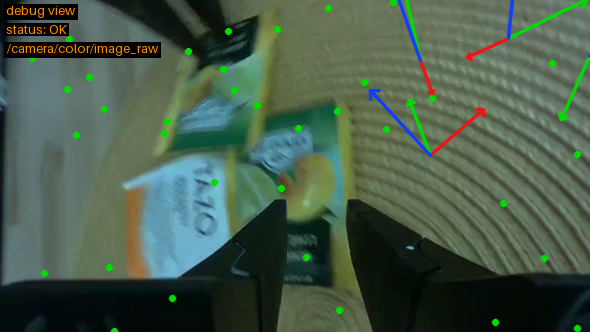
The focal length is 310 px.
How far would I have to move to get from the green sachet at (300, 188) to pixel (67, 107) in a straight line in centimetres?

22.0

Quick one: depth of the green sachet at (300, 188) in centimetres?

13.1

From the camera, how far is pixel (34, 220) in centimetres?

23.8

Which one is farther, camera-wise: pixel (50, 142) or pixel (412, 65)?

pixel (50, 142)

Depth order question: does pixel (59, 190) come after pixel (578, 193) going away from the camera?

Yes

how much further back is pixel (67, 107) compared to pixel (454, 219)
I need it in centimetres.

13.5

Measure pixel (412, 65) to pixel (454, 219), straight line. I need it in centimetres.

5.9

